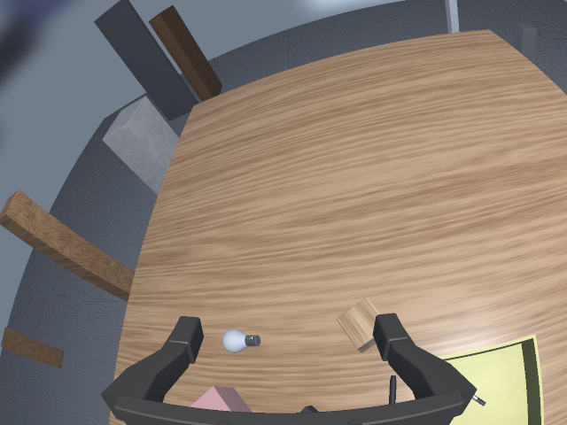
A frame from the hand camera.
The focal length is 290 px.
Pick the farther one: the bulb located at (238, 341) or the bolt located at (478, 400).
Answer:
The bulb.
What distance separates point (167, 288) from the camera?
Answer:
Roughly 0.514 meters.
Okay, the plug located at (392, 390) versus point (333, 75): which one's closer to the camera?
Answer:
The plug located at (392, 390).
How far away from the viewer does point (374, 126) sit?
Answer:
Roughly 0.554 meters.
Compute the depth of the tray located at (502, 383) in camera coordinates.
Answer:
Roughly 0.231 meters.
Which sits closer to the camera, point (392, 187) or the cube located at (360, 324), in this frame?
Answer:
The cube located at (360, 324).
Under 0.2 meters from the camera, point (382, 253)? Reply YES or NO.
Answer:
NO.
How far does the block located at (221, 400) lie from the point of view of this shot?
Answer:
Roughly 0.302 meters.
